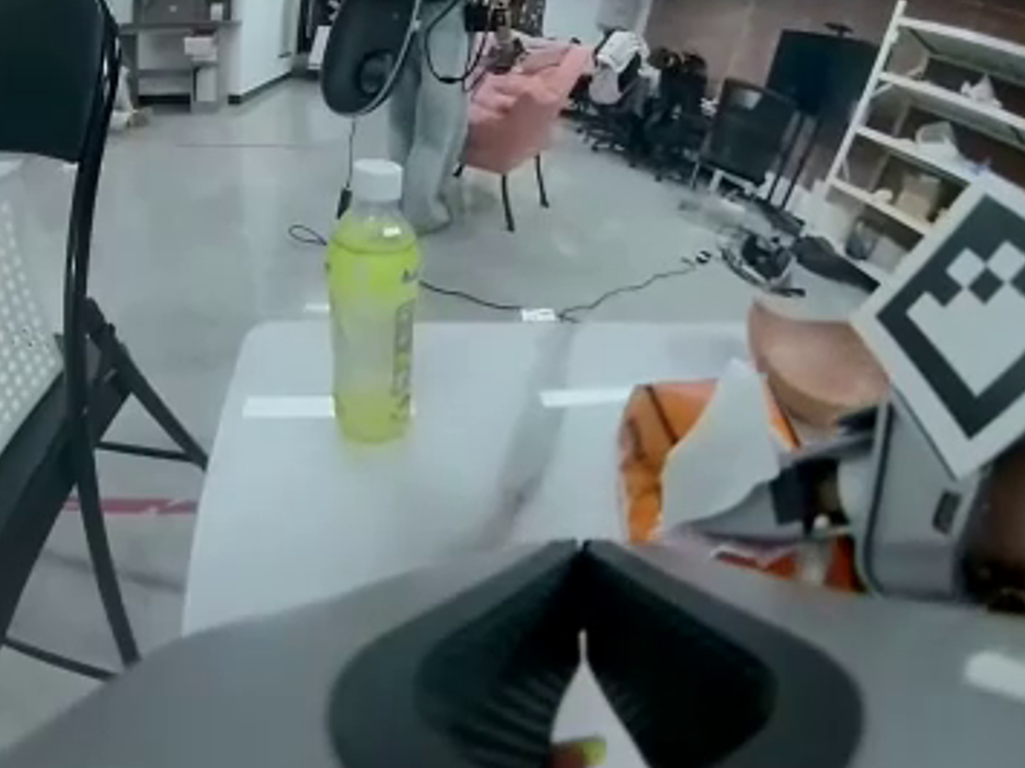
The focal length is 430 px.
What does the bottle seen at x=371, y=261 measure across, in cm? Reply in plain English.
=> To fit around the bottle seen at x=371, y=261, the fingers should spread 5.6 centimetres.
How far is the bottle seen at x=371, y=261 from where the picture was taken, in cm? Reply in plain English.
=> The z-distance from the camera to the bottle seen at x=371, y=261 is 24.5 centimetres.
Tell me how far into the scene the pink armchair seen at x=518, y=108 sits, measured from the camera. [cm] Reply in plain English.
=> The range from the camera to the pink armchair seen at x=518, y=108 is 168.8 centimetres.
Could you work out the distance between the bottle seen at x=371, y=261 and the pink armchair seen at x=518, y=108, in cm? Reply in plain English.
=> Straight-line distance, the bottle seen at x=371, y=261 to the pink armchair seen at x=518, y=108: 168.5 centimetres.
